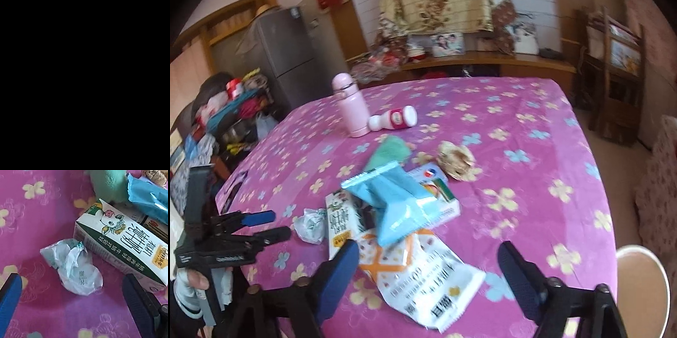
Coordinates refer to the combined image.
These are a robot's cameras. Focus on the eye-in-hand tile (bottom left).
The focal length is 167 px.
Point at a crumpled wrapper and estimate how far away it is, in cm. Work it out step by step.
Position in the image: (74, 266)
Opposite edges: (57, 241), (91, 293)
Size in pixels = √((91 - 57)² + (293 - 241)²) = 62 px
Real size ≈ 6.1 cm
Distance from the camera = focal length × real size / size in pixels = 167 × 6.1 / 62 = 16.4 cm
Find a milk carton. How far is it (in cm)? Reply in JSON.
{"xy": [125, 245], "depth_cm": 16.1}
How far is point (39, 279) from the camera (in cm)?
17.3
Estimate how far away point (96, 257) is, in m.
0.192
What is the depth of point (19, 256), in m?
0.185
